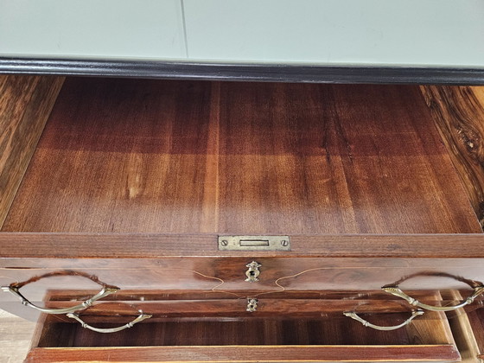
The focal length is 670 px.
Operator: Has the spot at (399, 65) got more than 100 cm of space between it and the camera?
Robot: No.
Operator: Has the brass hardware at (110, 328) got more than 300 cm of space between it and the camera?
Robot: No.
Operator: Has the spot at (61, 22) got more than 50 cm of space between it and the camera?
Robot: Yes.
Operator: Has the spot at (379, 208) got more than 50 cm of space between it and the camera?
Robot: Yes.
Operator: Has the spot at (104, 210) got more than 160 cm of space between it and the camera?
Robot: No.
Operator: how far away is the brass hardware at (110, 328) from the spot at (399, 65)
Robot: 566 mm.
